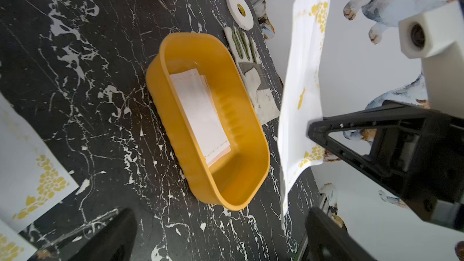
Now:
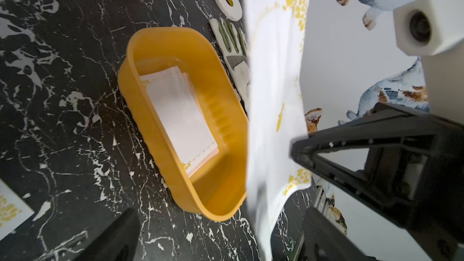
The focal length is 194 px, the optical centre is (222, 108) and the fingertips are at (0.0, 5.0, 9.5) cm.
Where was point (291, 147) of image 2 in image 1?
[308, 127]
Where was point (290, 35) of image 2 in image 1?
[313, 35]
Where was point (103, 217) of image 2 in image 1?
[131, 199]
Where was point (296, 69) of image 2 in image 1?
[316, 63]
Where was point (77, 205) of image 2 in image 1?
[110, 185]
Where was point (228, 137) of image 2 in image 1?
[239, 138]
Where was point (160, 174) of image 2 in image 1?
[179, 165]
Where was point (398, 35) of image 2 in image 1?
[402, 41]
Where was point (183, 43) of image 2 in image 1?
[203, 47]
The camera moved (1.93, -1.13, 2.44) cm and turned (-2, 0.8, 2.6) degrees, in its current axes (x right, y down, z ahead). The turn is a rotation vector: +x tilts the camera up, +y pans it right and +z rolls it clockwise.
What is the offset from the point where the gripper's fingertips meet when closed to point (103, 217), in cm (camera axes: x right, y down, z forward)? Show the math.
Match in image 1: (131, 199)
Lens distortion: small
Without the rotation = (131, 199) rotated by (2, -0.8, -2.6) degrees = (133, 195)
Disparity in x = 133 - 103 = 30 px
Pixels from centre = 133 - 222 = -89 px
Depth = (focal length * move right - pixels from centre * move ahead) / disparity = (194 * 1.93 - (-89) * 2.44) / 30 = (374.42 - (-217.16)) / 30 = 591.58 / 30 = 19.7 cm
Right of the camera: about -12.1 cm
Down from the camera: about 10.4 cm
Offset = (right, down, depth) - fingertips = (-12.1, 10.4, 19.7) - (0.0, 5.0, 9.5) = (-12.1, 5.4, 10.2) cm
Between the fingers? no
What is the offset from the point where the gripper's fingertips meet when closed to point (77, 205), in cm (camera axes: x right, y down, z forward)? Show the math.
Match in image 1: (110, 185)
Lens distortion: small
Without the rotation = (110, 185) rotated by (2, -0.8, -2.6) degrees = (111, 183)
Disparity in x = 111 - 77 = 34 px
Pixels from centre = 111 - 222 = -111 px
Depth = (focal length * move right - pixels from centre * move ahead) / disparity = (194 * 1.93 - (-111) * 2.44) / 34 = (374.42 - (-270.84)) / 34 = 645.26 / 34 = 19.0 cm
Right of the camera: about -14.2 cm
Down from the camera: about 8.9 cm
Offset = (right, down, depth) - fingertips = (-14.2, 8.9, 19.0) - (0.0, 5.0, 9.5) = (-14.2, 3.9, 9.5) cm
Between the fingers? no
